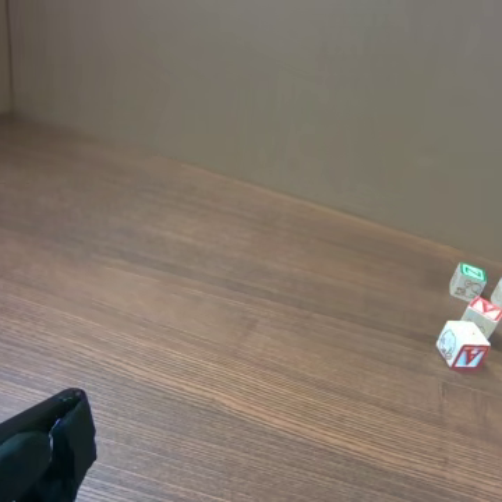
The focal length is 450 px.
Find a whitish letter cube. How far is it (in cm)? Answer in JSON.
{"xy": [462, 343], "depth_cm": 38.4}
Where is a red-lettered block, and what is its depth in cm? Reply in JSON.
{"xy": [484, 313], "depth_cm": 43.3}
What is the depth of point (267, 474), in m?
0.263
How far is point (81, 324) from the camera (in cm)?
33.0
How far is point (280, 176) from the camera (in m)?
0.621
